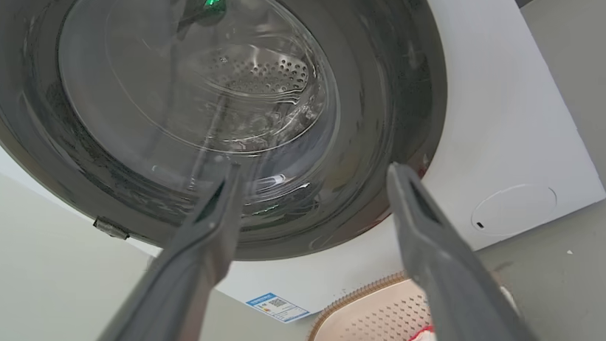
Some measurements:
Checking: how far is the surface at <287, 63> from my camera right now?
0.423 m.
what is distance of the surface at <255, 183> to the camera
0.521 m.
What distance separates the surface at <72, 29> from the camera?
0.365 m.
